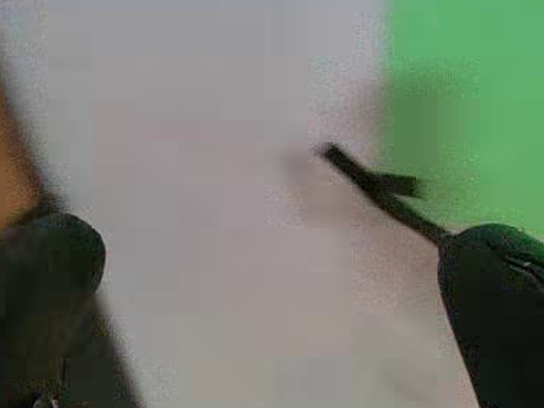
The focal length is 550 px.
Straight-line distance, pixel (448, 311) to pixel (286, 211), in millimetres?
Answer:
330 millimeters
Straight-line distance, pixel (68, 277) to pixel (305, 162), in millimetres?
Answer:
317 millimeters
Straight-line distance, pixel (404, 38) to pixel (481, 358), in millimetres?
Answer:
264 millimeters
Is the distance from the camera to pixel (286, 211) smaller than the distance from the camera to pixel (448, 311)? Answer yes or no.
Answer:
no
i need the depth for pixel (68, 277)
Give it in millimetres.
Answer:
84 millimeters
